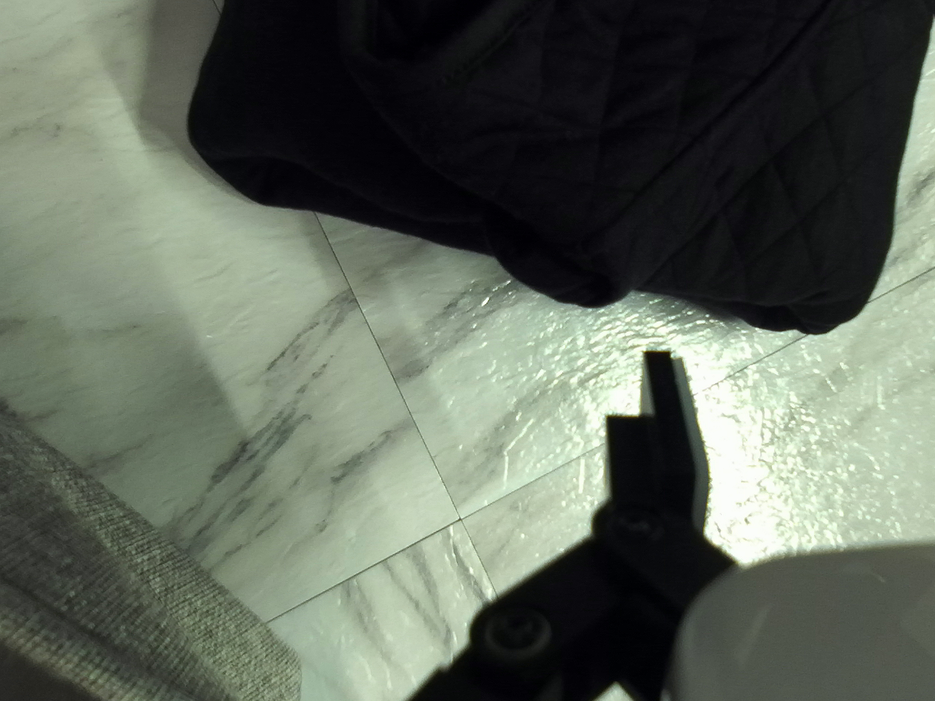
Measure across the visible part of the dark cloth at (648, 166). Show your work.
Actual span ≈ 22.8 cm
Endpoints: (210, 166), (899, 166)
Span in the image = 899 − 210 = 689 px
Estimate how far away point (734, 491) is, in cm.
32.2
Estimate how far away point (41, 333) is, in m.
0.233
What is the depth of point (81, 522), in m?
0.173
